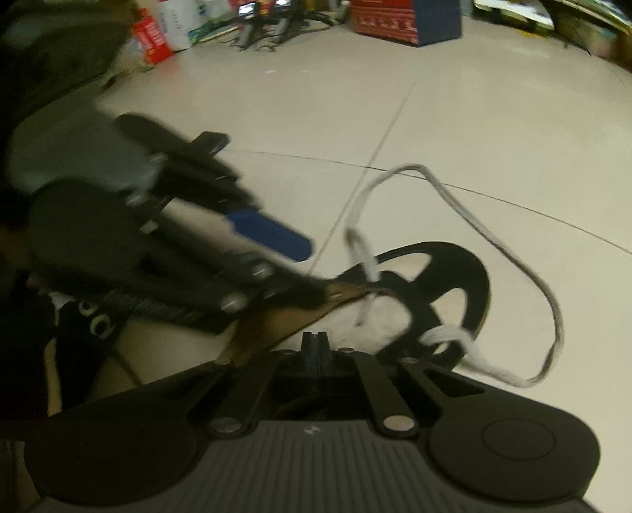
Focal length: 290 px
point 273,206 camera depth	30.2 cm
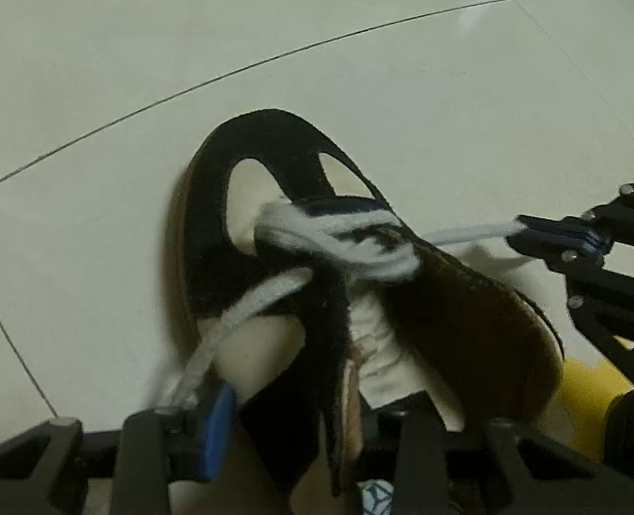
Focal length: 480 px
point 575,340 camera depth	28.5 cm
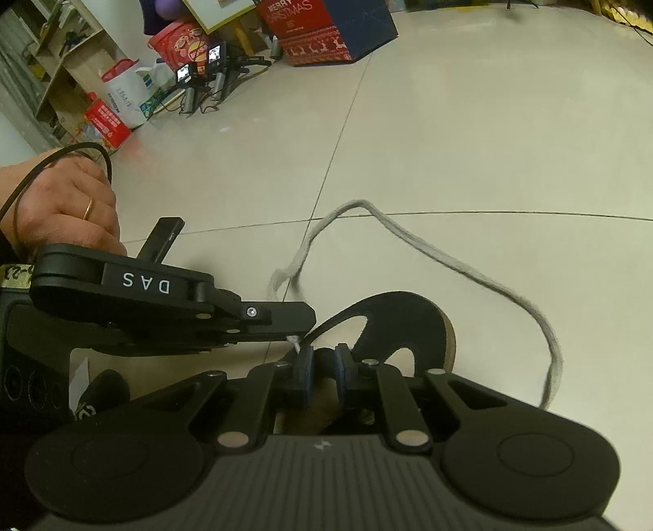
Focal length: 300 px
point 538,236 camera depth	20.9 cm
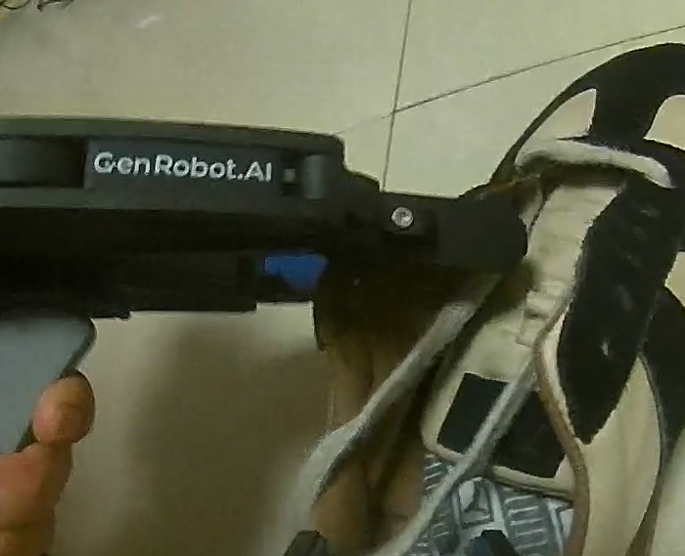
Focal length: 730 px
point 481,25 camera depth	37.7 cm
